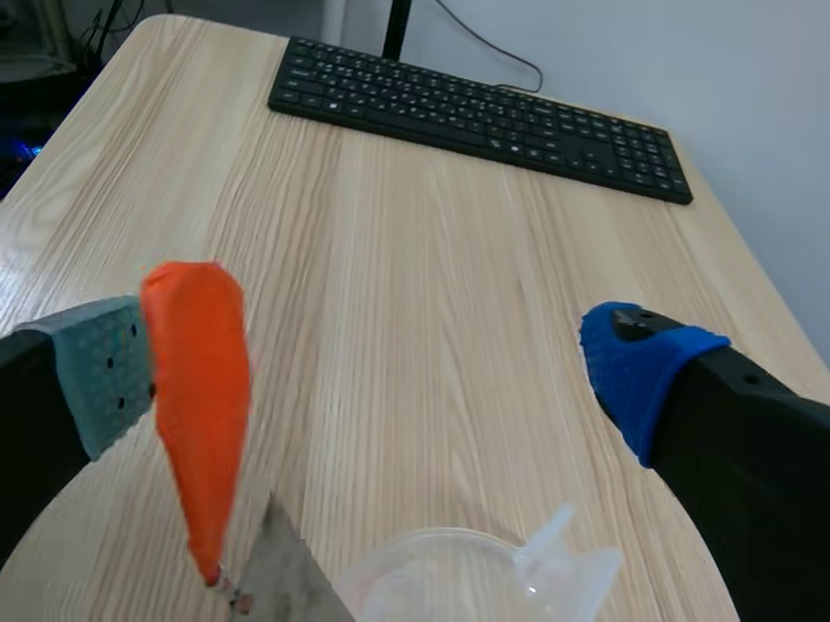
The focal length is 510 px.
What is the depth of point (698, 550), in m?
0.274
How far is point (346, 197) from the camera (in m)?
0.390
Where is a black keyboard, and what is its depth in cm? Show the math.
Location: (480, 115)
Edges: (277, 72), (682, 165)
Size in pixels = √((682 - 277)² + (165 - 72)²) = 416 px
Actual size ≈ 41.6 cm
Distance = focal length · actual size / size in pixels = 510 · 41.6 / 416 = 51.0 cm
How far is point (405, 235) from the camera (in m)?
0.379
